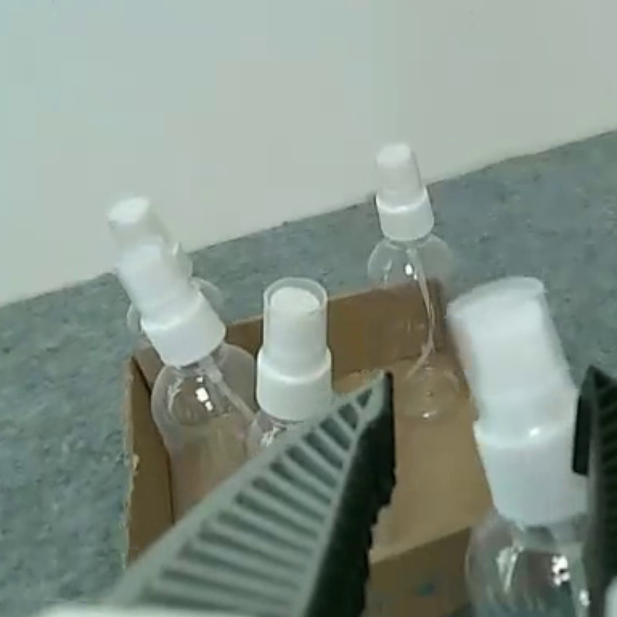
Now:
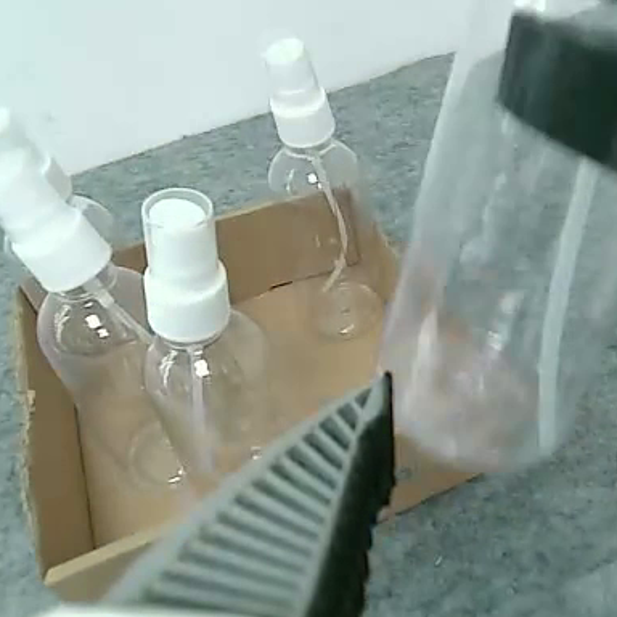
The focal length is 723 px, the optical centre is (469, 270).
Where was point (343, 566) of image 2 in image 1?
on the gripper
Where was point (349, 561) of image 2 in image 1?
on the gripper
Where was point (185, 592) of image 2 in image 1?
on the gripper
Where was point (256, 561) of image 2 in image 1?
on the gripper
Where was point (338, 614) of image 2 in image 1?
on the gripper
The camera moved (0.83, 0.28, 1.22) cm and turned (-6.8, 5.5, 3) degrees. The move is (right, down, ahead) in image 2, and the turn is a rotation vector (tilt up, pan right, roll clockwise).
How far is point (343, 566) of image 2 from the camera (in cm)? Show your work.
Match in image 1: it moves with the camera, so can't triangulate
Depth by eye: about 9.3 cm
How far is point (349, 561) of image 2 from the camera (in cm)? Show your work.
Match in image 1: it moves with the camera, so can't triangulate
Depth by eye: about 9.6 cm
